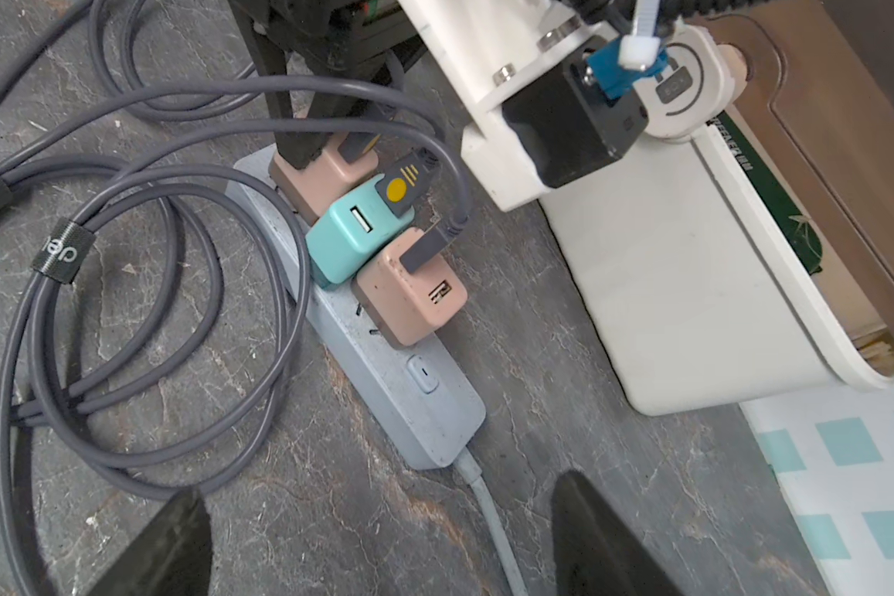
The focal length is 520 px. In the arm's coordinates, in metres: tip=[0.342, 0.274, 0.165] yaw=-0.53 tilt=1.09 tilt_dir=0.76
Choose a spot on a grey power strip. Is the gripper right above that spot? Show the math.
Grey power strip: pixel (420, 397)
Going straight down, the gripper lands at: (198, 558)
Error right in the image ≈ 0.089 m
Error up in the image ≈ 0.065 m
Image right, in the arm's axes = (cos(yaw), sin(yaw)) = (cos(-0.53), sin(-0.53)) = (0.863, -0.506)
Image up, in the arm's axes = (-sin(yaw), cos(yaw)) = (0.506, 0.863)
Move = error right * image right + error up * image up = 0.089 * (0.863, -0.506) + 0.065 * (0.506, 0.863) = (0.110, 0.011) m
Goal = tip + move = (0.342, 0.274) + (0.110, 0.011) = (0.452, 0.285) m
Length of the move = sqrt(0.110^2 + 0.011^2) = 0.111 m
Lined up (within 0.02 m)? 0.111 >= 0.02, so no
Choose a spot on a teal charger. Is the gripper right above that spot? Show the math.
Teal charger: pixel (359, 223)
Going straight down, the gripper lands at: (198, 558)
Error right in the image ≈ 0.032 m
Error up in the image ≈ 0.116 m
Image right, in the arm's axes = (cos(yaw), sin(yaw)) = (cos(-0.53), sin(-0.53)) = (0.863, -0.506)
Image up, in the arm's axes = (-sin(yaw), cos(yaw)) = (0.506, 0.863)
Move = error right * image right + error up * image up = 0.032 * (0.863, -0.506) + 0.116 * (0.506, 0.863) = (0.086, 0.084) m
Goal = tip + move = (0.342, 0.274) + (0.086, 0.084) = (0.428, 0.358) m
Length of the move = sqrt(0.086^2 + 0.084^2) = 0.120 m
Lined up (within 0.02 m)? 0.120 >= 0.02, so no
